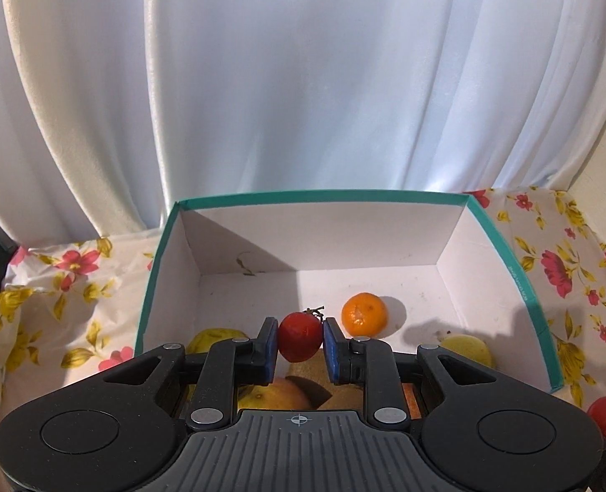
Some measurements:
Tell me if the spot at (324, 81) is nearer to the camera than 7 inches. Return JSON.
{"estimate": false}
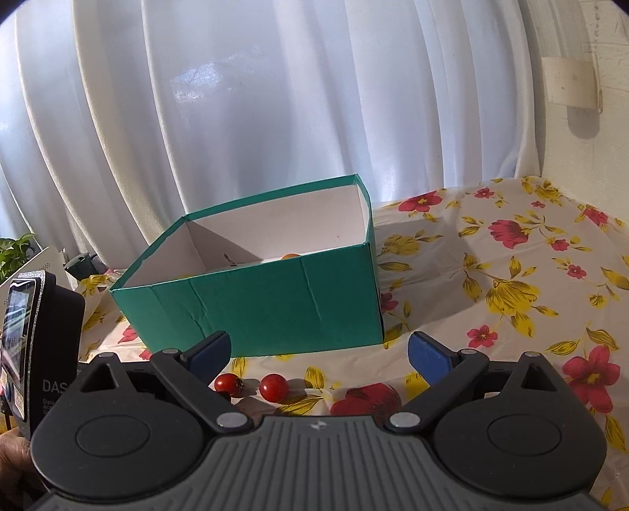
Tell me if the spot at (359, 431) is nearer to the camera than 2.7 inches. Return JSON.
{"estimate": true}
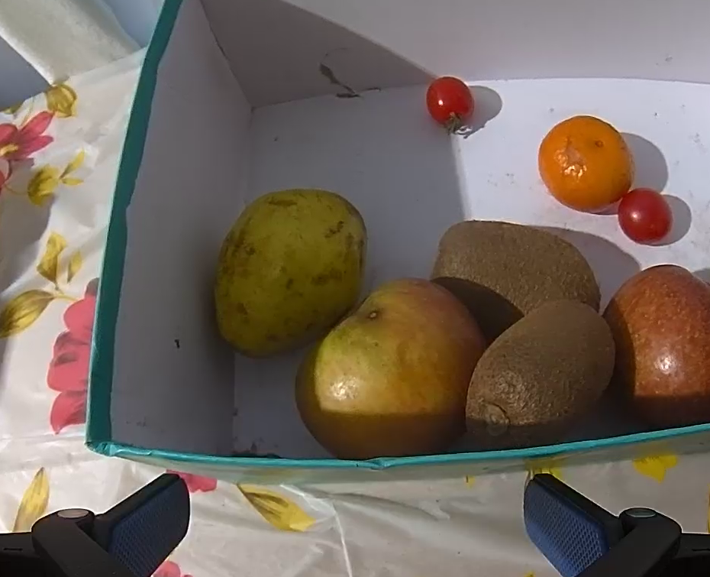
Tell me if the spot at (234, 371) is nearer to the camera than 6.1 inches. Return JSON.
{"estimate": false}
